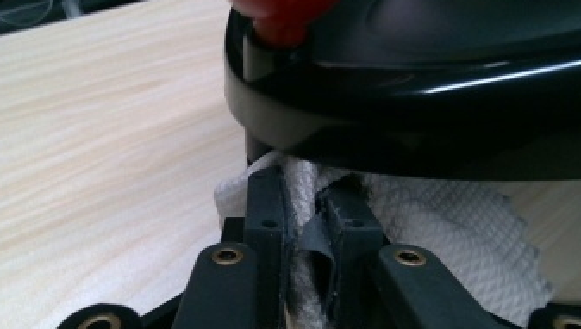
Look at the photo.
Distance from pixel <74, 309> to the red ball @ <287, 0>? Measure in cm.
15.3
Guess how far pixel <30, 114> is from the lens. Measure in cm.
22.4
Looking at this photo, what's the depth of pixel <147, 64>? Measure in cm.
26.5
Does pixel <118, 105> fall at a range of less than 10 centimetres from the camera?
No.
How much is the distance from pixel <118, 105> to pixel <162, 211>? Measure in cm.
9.1
